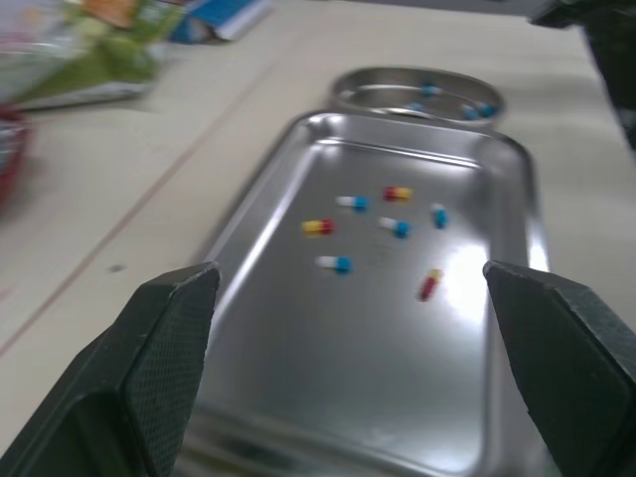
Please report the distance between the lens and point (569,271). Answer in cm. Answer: 26 cm.
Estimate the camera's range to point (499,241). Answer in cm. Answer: 27 cm.
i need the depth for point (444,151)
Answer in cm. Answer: 35 cm.
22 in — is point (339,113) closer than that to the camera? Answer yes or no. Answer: Yes.
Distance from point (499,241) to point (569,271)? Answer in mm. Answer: 48 mm.
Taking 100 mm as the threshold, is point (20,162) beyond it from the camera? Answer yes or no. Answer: Yes.
